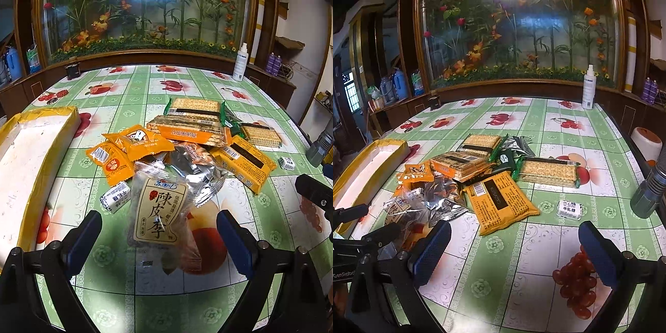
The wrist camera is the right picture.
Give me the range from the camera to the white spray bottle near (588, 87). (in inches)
17.3
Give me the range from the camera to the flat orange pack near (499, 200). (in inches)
8.0
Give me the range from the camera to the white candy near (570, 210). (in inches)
7.1
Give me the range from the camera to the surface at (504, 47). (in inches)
41.1
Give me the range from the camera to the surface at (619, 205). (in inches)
7.3
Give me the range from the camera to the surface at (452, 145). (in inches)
14.6
